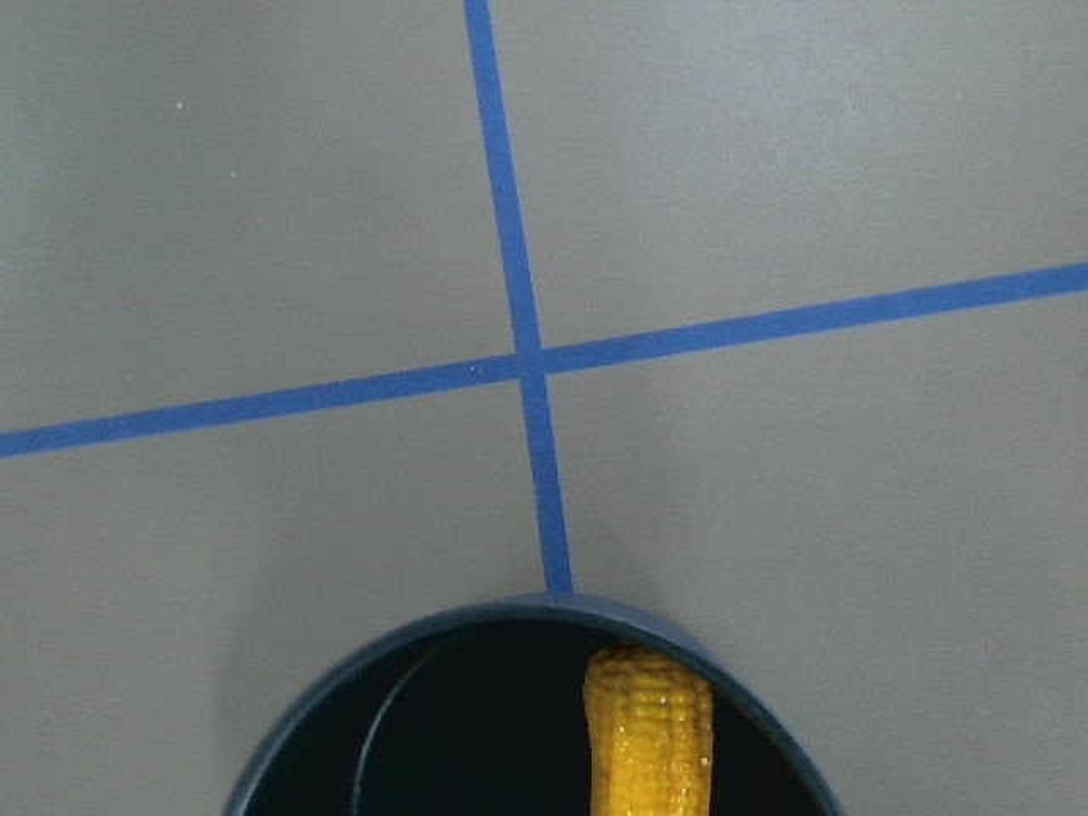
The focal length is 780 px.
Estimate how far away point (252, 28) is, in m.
0.330
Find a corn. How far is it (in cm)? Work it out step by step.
Pixel: (648, 704)
Edges: (589, 730), (711, 730)
Apparent size = 711 - 589 = 122 px
Actual size: about 3.9 cm
Depth = focal length * actual size / apparent size = 780 * 3.9 / 122 = 24.9 cm
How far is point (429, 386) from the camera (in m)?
0.303
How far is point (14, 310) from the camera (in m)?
0.327
